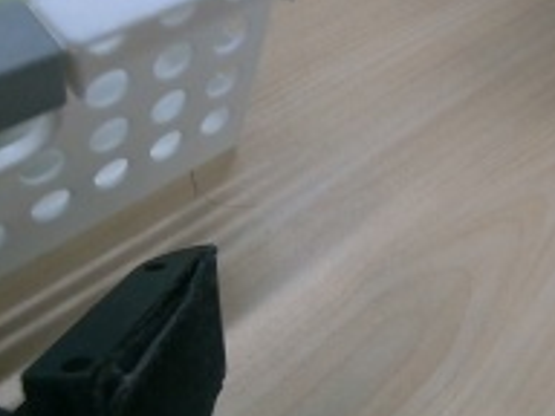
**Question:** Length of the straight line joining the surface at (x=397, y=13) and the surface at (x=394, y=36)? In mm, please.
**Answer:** 13 mm

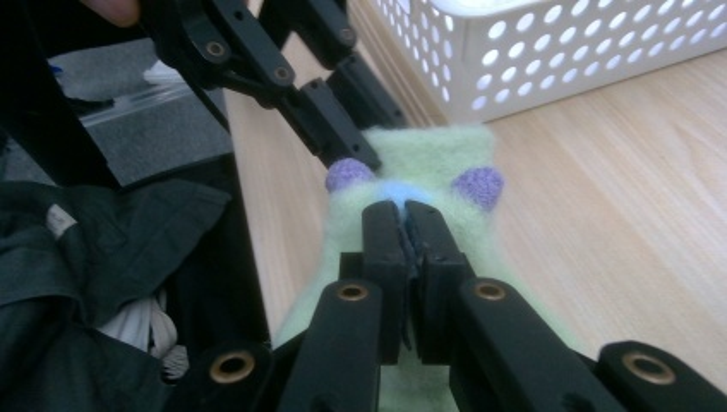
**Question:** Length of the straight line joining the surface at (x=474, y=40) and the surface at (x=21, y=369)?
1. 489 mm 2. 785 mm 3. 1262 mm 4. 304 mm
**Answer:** 4. 304 mm

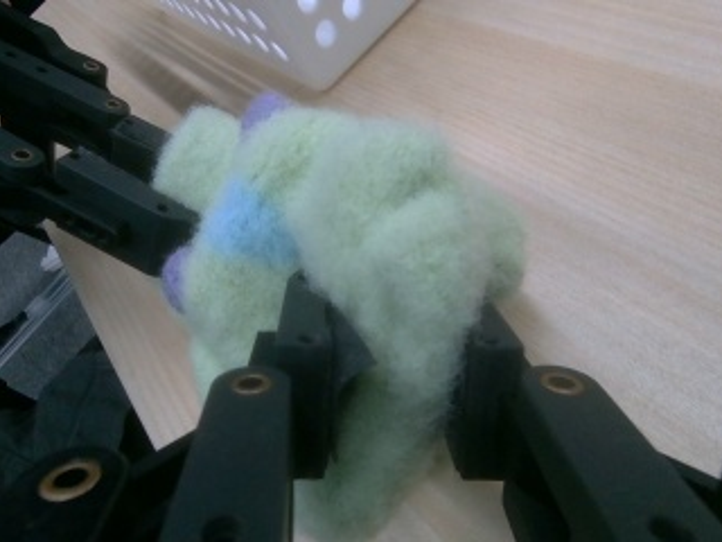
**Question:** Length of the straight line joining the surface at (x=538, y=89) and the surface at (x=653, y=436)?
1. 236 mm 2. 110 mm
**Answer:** 2. 110 mm

